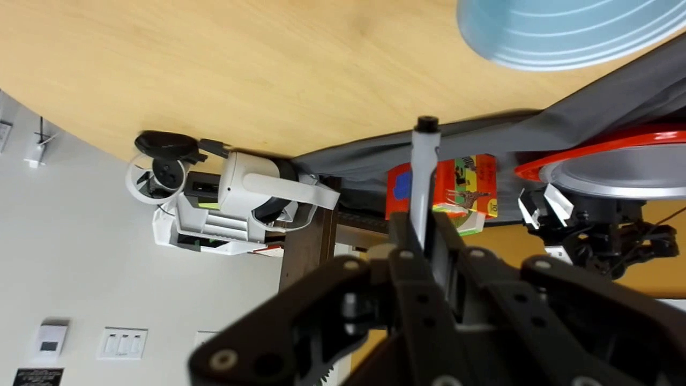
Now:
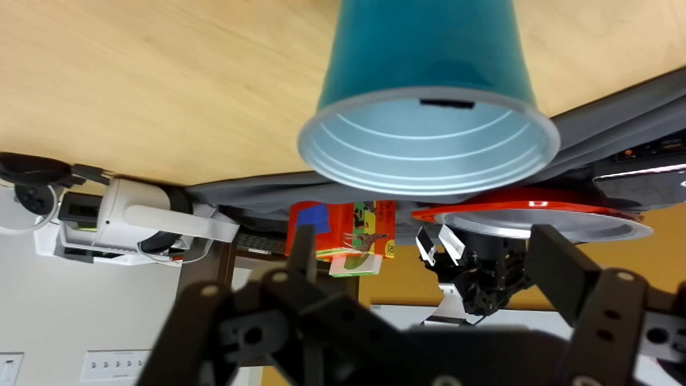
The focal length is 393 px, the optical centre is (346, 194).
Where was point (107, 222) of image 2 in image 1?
[228, 189]
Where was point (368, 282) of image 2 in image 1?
hidden
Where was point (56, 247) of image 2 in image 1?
[171, 237]
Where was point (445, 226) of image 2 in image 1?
[550, 185]
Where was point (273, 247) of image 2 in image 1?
[365, 225]
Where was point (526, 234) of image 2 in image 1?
[644, 192]
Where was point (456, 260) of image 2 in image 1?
[565, 221]
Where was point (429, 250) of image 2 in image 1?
[532, 212]
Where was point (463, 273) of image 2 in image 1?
[572, 235]
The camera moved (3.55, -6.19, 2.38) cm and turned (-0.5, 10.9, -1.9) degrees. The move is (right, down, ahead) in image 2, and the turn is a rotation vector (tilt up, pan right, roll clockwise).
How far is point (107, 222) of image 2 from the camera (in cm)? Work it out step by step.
Match in image 1: (228, 189)
Lens distortion: small
Corrected for the turn = (228, 189) rotated by (0.5, -10.9, 1.9) degrees = (141, 179)
Disparity in y = 179 - 222 = -43 px
Pixels from centre = 179 - 194 = -15 px
Depth = (focal length · move down - pixels from centre · move ahead) / disparity = (393 · (-6.19) - (-15) · 2.38) / (-43) = (-2432.67 - (-35.7)) / (-43) = -2396.97 / (-43) = 55.7 cm
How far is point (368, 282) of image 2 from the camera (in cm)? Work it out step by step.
Match in image 1: hidden, so can't triangulate
Depth ≈ 179.4 cm
